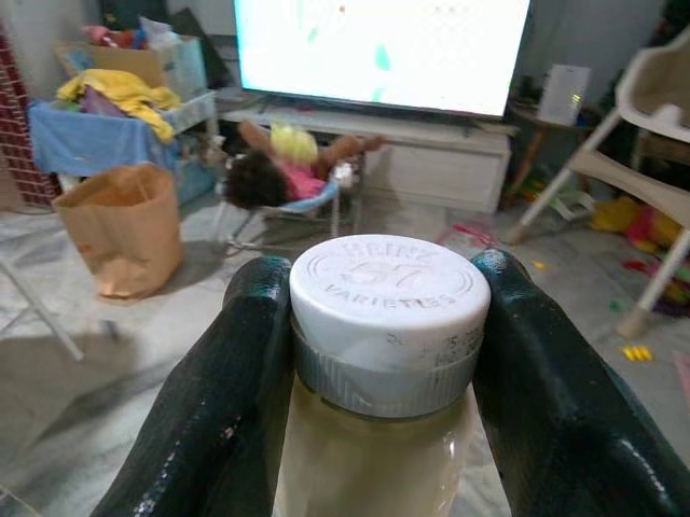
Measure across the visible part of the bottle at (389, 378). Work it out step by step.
True span ≈ 2.9 cm
Edges: (298, 373), (467, 384)
Apparent span = √((467 − 298)² + (384 − 373)²) = 169 px
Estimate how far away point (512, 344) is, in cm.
6.7
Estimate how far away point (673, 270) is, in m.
1.150
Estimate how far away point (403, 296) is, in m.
0.071
